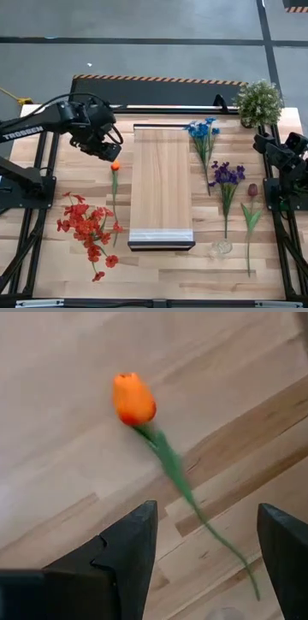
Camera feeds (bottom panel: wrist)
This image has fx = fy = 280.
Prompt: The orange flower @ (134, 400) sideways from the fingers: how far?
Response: left: 2.1 inches

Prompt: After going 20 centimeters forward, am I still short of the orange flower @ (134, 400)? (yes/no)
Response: no

